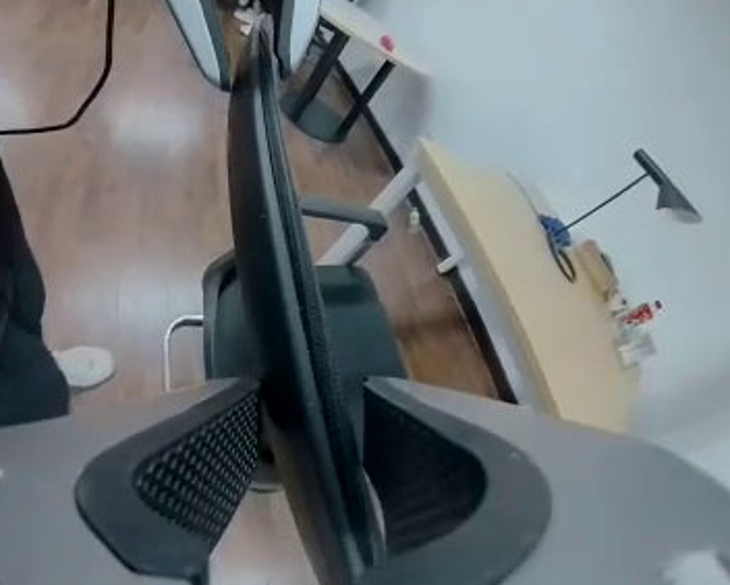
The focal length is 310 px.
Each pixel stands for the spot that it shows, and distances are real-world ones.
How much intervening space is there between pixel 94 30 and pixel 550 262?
9.466 feet

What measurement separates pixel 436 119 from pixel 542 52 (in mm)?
845

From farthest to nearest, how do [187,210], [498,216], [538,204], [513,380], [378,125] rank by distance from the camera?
[378,125]
[513,380]
[538,204]
[187,210]
[498,216]

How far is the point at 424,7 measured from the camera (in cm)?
189.2

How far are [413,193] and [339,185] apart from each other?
0.657 m

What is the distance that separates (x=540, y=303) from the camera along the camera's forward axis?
83.0cm

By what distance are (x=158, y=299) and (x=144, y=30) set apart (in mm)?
2087

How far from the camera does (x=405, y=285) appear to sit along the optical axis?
1.834m

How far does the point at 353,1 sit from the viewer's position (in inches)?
87.96

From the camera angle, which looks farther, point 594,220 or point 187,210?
point 594,220

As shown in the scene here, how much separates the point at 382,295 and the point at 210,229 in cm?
93.2

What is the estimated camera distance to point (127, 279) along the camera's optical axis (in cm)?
90.9

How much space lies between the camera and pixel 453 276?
6.854ft

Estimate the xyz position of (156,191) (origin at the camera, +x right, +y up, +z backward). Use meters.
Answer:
(-0.876, 0.399, -1.087)

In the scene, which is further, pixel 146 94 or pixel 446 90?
pixel 446 90

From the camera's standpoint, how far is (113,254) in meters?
0.897

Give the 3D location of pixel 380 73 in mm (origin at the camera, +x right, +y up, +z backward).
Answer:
(150, 1455, -1791)

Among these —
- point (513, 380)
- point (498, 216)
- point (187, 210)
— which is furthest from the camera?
point (513, 380)

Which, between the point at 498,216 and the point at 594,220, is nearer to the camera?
the point at 498,216

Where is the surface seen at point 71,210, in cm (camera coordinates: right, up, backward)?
(-108.4, 25.6, -83.0)

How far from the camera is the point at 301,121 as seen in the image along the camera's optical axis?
192.6 cm

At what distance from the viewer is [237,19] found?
2.123 meters

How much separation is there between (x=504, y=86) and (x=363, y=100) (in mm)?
964
